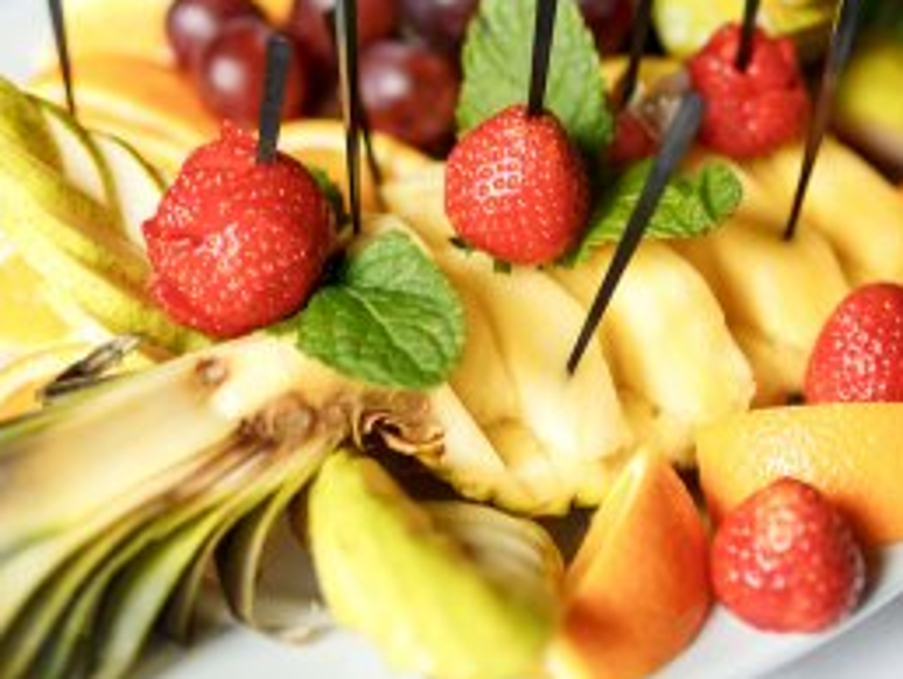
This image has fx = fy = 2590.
<question>Would the red strawberry at pixel [236, 239] go between two walls 0.8 inches apart? Reply YES or NO.</question>
<answer>NO</answer>
